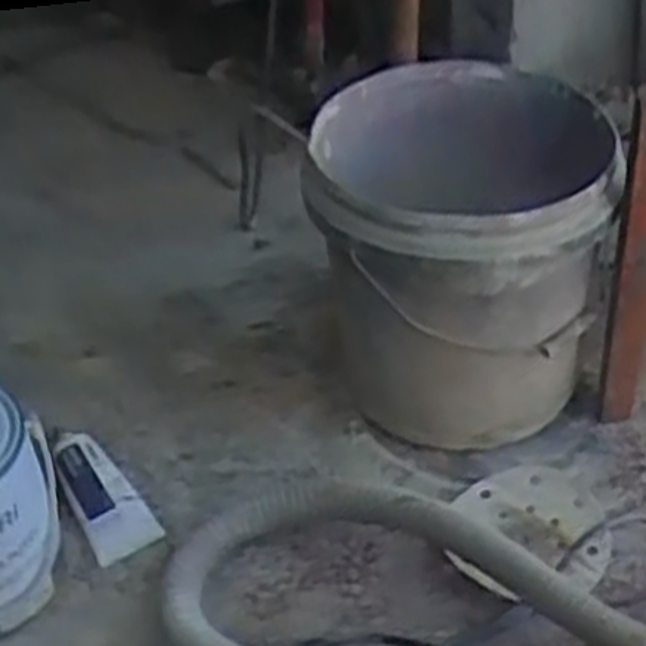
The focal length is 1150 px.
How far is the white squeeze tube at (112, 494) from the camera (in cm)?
100.1
